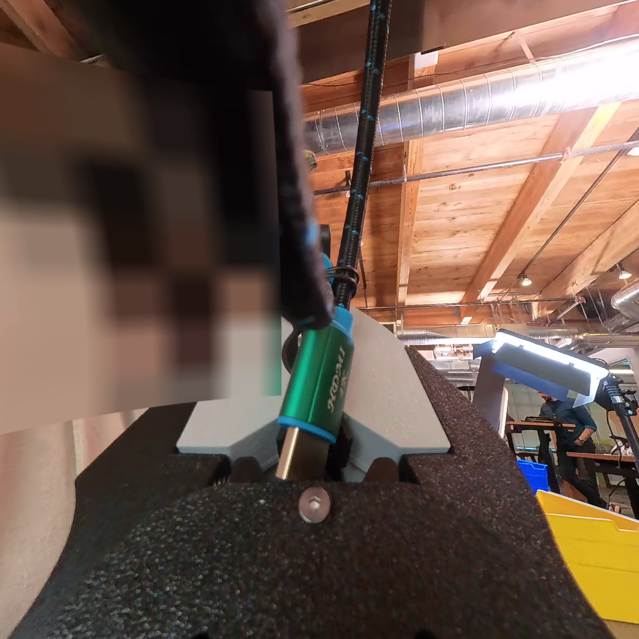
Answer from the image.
The point at (386, 187) — depth?
A. 298 centimeters B. 186 centimeters C. 116 centimeters
A

Checking: how far is the point at (619, 627) from my camera right now?
A. 104 centimeters B. 56 centimeters C. 30 centimeters
C

Is it the point at (335, 430) or the point at (0, 561) that's closer to the camera?
A. the point at (0, 561) B. the point at (335, 430)
B

Give the depth of the point at (515, 193) relative to the camera.
A. 553 centimeters B. 158 centimeters C. 296 centimeters
C

Taking depth into account, what's the distance between the point at (335, 430) and the point at (515, 193)?
A. 270 centimeters B. 388 centimeters
B

please estimate depth for the point at (478, 277)
A. 57 centimeters B. 432 centimeters C. 219 centimeters D. 111 centimeters
B

